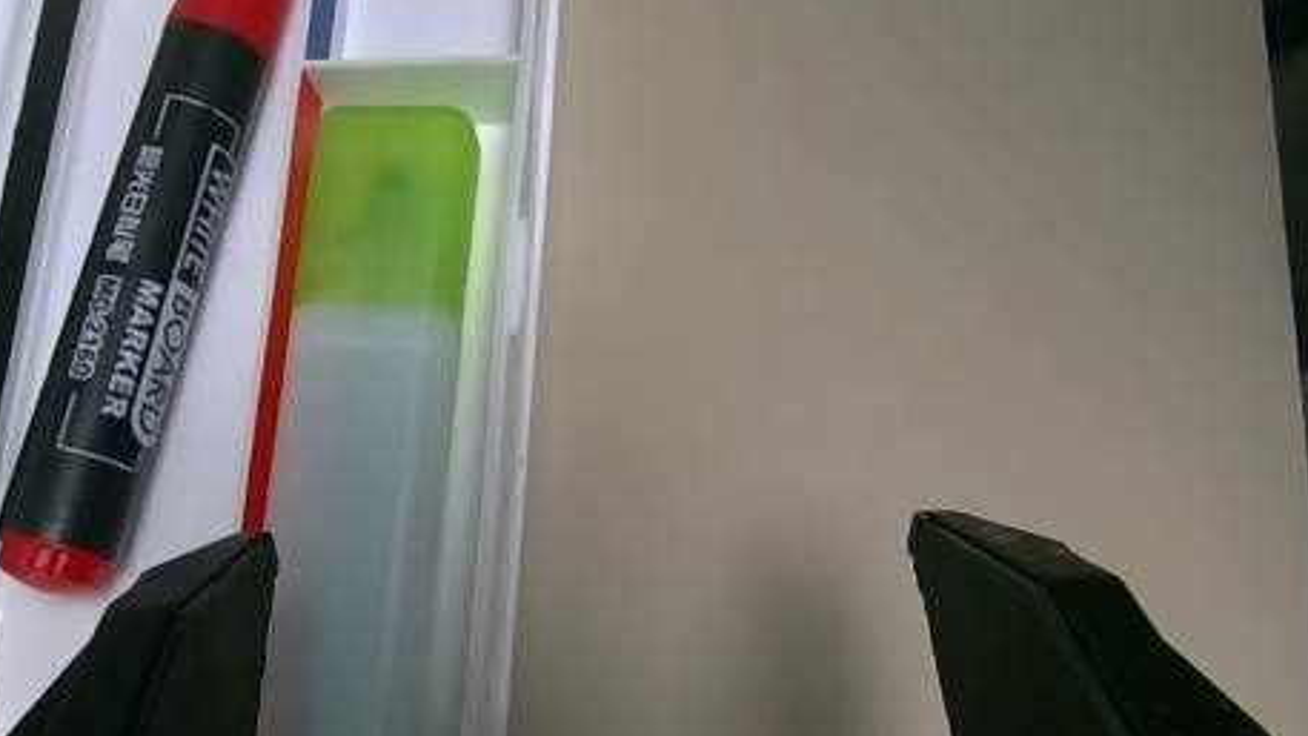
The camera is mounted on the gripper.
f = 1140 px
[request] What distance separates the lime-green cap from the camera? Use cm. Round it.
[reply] Around 18 centimeters.
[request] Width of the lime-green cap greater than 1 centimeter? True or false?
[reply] True.
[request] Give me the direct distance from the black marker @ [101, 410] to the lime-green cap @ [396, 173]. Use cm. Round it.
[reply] Around 6 centimeters.
